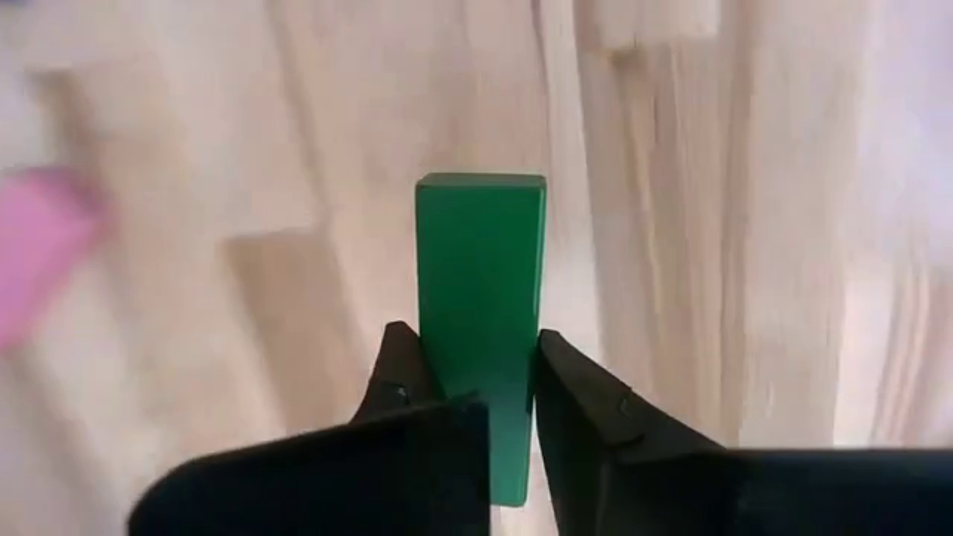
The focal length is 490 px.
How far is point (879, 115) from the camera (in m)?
0.155
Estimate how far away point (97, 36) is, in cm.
15.5
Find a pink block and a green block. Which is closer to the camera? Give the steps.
Pink block: pixel (51, 213), depth ≈ 15.9 cm
Green block: pixel (481, 209), depth ≈ 8.4 cm
Comparison: 8.4 < 15.9
Closer to the camera: green block
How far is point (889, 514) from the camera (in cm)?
3.5
